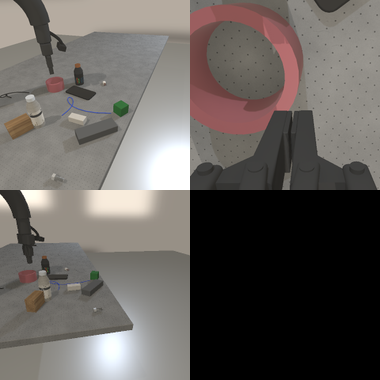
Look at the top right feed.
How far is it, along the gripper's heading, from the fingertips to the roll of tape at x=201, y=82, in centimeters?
9.4 centimeters
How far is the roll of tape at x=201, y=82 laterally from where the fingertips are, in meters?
left: 0.084 meters
